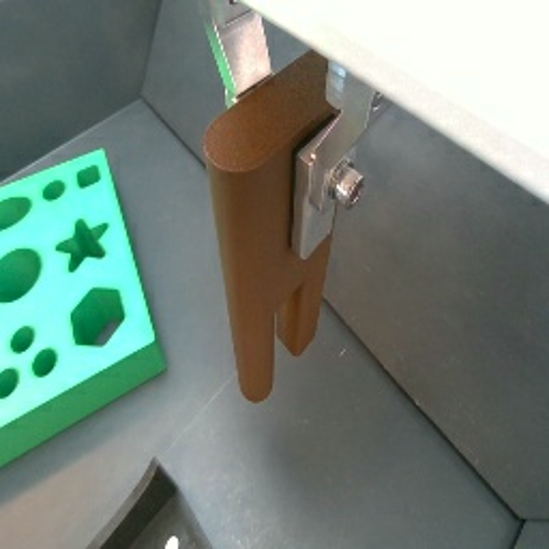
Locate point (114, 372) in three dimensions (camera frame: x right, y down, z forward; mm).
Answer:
(-142, 68, 307)

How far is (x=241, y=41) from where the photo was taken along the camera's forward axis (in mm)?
120

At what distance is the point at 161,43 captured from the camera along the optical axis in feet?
1.704

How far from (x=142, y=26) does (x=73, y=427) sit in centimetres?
44.7

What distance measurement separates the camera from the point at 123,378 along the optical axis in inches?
12.54

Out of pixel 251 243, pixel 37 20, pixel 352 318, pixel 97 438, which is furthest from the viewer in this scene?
pixel 37 20

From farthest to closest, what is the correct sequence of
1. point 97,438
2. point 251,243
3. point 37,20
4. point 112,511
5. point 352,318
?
point 37,20, point 352,318, point 97,438, point 112,511, point 251,243

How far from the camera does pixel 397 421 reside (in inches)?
13.02

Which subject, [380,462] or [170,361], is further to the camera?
[170,361]

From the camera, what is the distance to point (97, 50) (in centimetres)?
48.9

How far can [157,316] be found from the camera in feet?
1.237

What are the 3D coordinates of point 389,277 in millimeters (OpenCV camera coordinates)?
(124, 2, 341)

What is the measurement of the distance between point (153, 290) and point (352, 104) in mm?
334

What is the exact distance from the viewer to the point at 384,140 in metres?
0.339

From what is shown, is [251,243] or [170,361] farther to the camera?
[170,361]

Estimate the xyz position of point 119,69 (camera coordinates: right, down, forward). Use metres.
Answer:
(-0.232, -0.240, 0.517)

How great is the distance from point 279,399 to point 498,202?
0.792 feet

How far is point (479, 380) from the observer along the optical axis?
0.300 metres

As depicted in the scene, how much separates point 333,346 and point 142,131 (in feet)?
1.249

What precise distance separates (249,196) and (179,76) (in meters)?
0.457

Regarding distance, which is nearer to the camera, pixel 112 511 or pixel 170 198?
pixel 112 511

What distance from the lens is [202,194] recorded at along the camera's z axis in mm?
461

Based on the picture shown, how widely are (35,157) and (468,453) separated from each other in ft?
1.991
